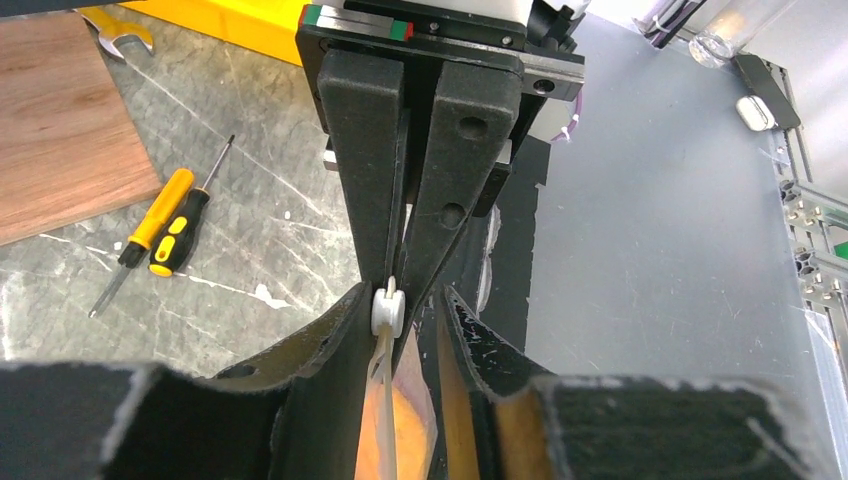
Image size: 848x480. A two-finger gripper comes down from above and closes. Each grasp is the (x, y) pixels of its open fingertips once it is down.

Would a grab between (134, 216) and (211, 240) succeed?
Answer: Yes

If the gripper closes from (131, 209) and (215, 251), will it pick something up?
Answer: Yes

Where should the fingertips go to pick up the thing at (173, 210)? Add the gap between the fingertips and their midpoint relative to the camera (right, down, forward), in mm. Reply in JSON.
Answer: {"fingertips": [[140, 211], [210, 237]], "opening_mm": 64, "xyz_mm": [-218, -16, 379]}

